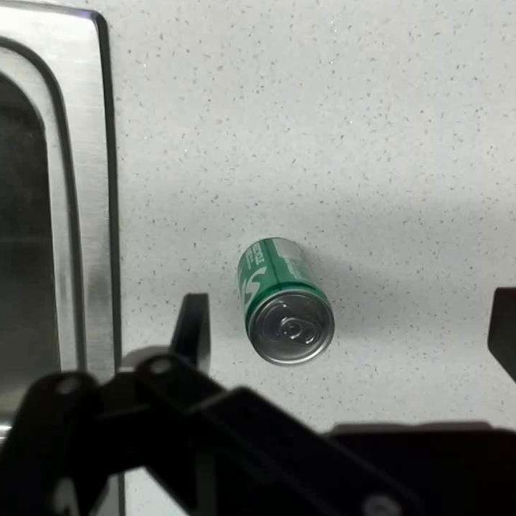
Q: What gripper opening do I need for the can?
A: 5.0 cm
